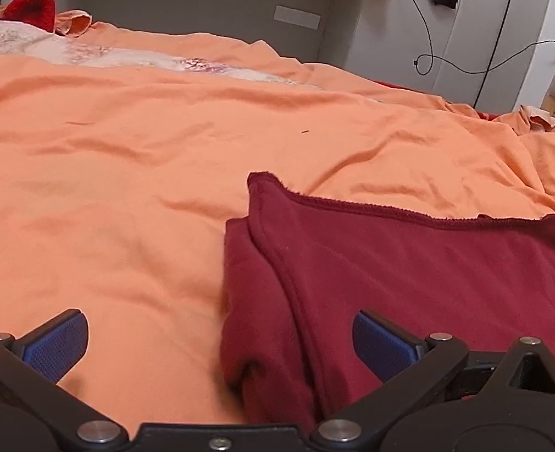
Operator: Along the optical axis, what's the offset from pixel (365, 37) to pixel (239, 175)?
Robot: -127.1 centimeters
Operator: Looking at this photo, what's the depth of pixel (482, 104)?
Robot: 188.1 centimeters
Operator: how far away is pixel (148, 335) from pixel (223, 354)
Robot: 4.1 centimeters
